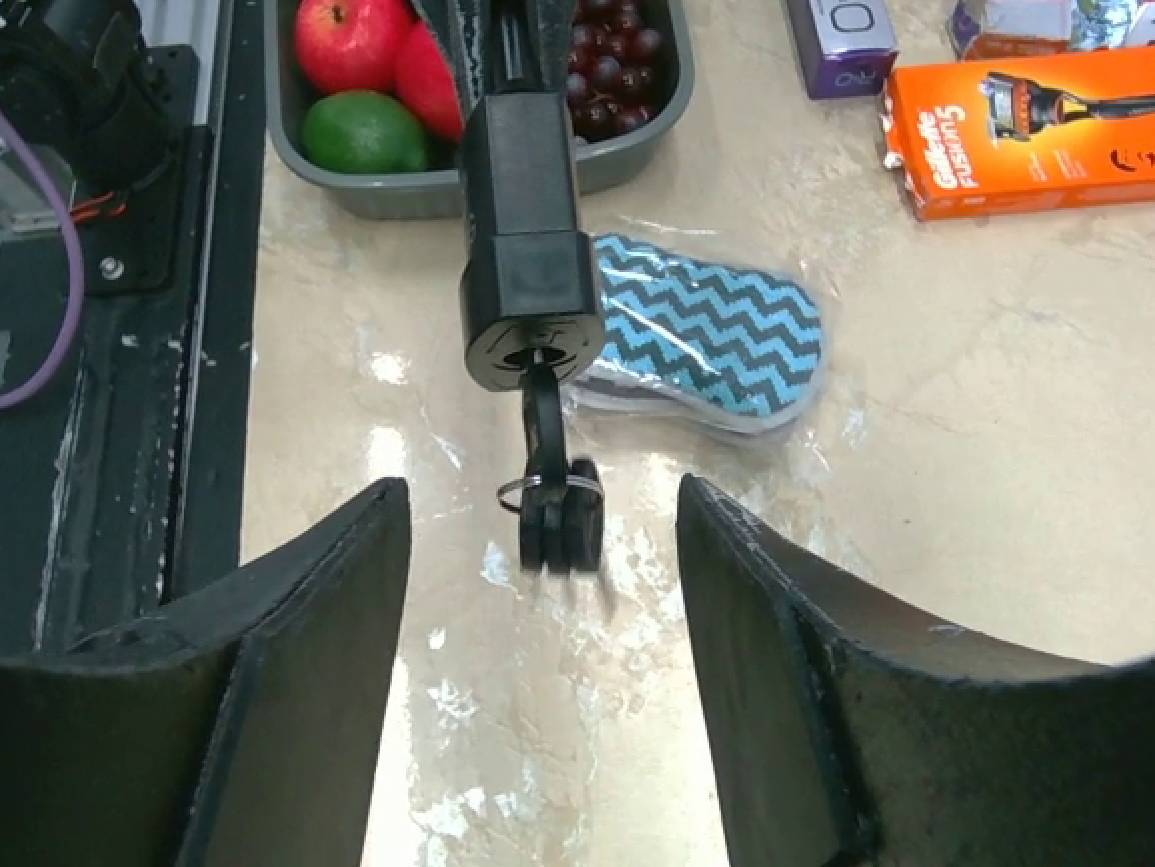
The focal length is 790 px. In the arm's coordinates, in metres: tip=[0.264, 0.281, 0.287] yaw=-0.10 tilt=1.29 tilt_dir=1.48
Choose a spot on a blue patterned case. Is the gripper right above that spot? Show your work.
Blue patterned case: pixel (718, 338)
Spot straight below the gripper: (544, 505)
Error right in the image ≈ 0.077 m
Error up in the image ≈ 0.142 m
Image right, in the arm's axes = (cos(yaw), sin(yaw)) = (cos(-0.10), sin(-0.10)) = (0.995, -0.100)
Image up, in the arm's axes = (-sin(yaw), cos(yaw)) = (0.100, 0.995)
Move = error right * image right + error up * image up = 0.077 * (0.995, -0.100) + 0.142 * (0.100, 0.995) = (0.091, 0.134) m
New position = tip + move = (0.264, 0.281) + (0.091, 0.134) = (0.355, 0.415) m
Distance to move = sqrt(0.091^2 + 0.134^2) = 0.162 m
Lined up (within 0.02 m)? 0.162 >= 0.02, so no
